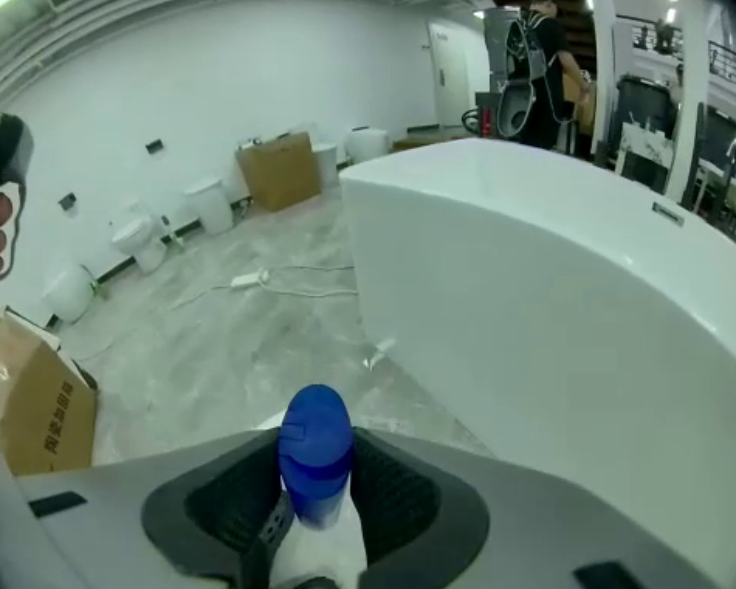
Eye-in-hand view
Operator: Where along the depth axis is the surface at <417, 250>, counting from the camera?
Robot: The camera is 468 mm from the surface at <417, 250>.
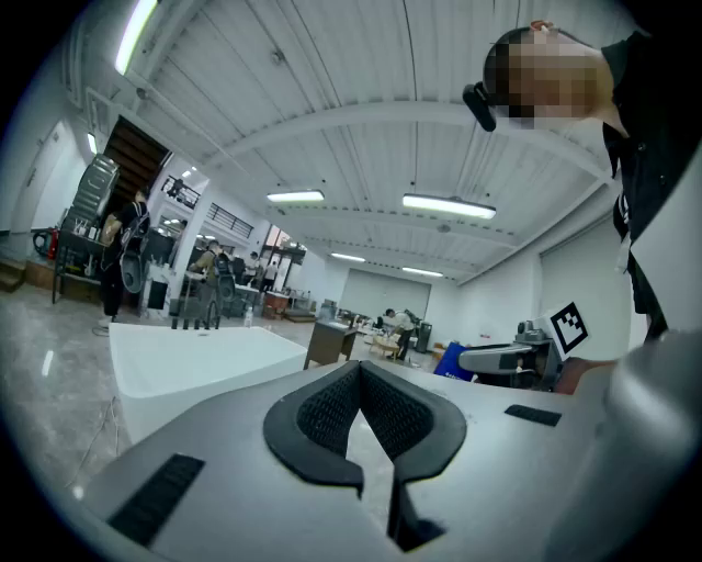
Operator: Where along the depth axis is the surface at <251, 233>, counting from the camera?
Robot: The camera is 4788 mm from the surface at <251, 233>.
